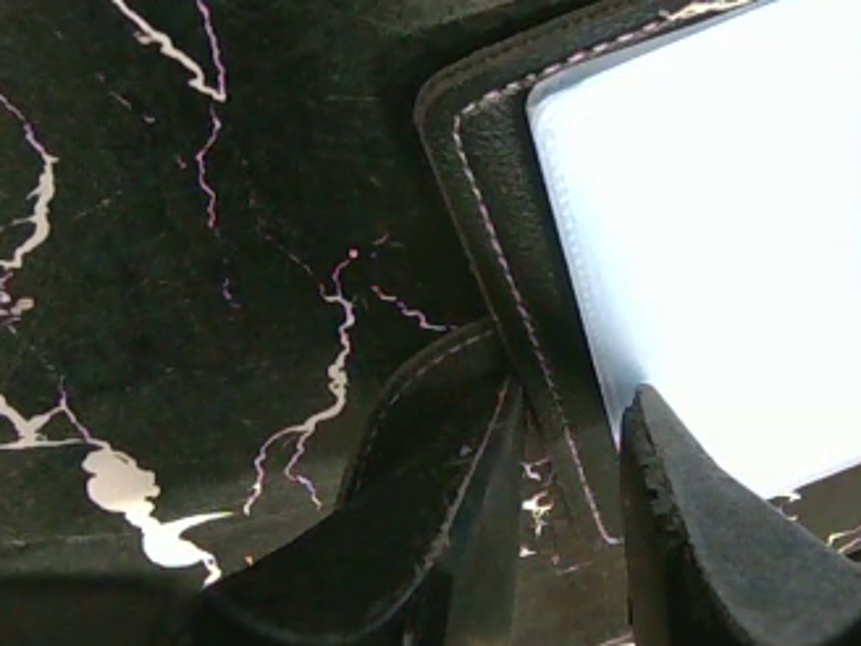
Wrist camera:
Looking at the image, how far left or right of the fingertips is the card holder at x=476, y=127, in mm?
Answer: left by 10 millimeters
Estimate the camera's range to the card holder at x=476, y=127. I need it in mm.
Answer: roughly 112 millimeters
